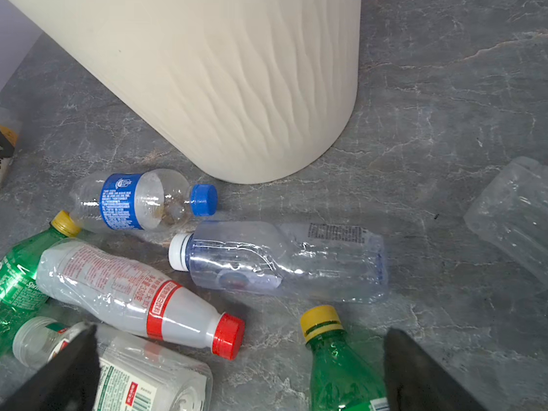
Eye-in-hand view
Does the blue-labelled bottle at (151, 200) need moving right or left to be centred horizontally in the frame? right
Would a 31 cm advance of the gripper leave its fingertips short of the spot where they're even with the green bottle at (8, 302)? no
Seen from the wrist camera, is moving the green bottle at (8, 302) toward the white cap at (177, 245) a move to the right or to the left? right
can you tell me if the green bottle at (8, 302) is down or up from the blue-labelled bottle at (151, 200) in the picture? down
